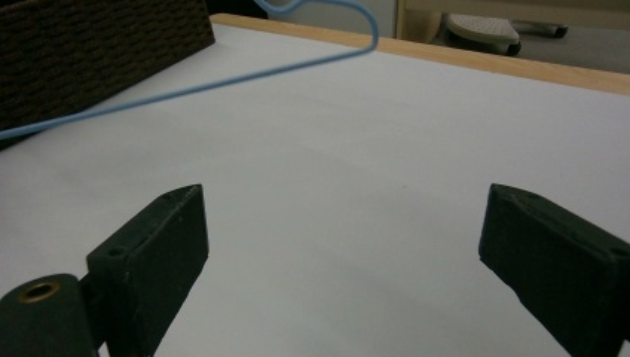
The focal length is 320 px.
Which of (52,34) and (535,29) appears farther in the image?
(535,29)

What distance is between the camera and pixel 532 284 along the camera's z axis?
77mm

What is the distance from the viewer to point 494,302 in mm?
188

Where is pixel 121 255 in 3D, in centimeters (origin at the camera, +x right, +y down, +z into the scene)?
(-3.7, 1.5, 6.2)

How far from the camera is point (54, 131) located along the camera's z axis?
382mm

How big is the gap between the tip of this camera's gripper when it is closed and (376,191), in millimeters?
154

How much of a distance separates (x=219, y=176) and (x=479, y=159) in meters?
0.23

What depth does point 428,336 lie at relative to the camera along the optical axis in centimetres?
17.8

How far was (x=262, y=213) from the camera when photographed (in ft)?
0.84

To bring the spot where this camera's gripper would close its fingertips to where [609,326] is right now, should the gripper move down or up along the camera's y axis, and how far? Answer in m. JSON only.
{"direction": "down", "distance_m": 0.022}

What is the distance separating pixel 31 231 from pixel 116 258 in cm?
28.8

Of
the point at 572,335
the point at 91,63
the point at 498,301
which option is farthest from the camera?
the point at 91,63

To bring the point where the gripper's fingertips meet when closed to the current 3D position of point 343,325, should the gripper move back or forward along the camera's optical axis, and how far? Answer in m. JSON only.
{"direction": "forward", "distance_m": 0.075}

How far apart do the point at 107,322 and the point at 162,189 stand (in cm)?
24.5

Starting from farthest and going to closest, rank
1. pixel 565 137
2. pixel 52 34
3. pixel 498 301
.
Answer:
pixel 52 34 → pixel 565 137 → pixel 498 301

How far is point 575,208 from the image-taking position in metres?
0.23

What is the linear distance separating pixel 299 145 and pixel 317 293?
0.506ft

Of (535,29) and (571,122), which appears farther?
(535,29)

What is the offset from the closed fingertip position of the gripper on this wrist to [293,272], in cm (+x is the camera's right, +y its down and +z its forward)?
(-2.3, 5.7, 10.3)

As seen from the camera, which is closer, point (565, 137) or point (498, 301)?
point (498, 301)

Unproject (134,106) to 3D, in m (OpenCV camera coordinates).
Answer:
(-0.219, -0.087, 0.390)

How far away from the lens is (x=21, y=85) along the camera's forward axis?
1.162 feet

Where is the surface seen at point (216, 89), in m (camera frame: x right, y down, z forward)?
(-0.127, -0.114, 0.416)

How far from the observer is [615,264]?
58 millimetres

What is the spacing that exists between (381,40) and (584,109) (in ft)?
1.00

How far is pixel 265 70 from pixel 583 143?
1.180 feet

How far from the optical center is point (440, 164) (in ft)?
0.90
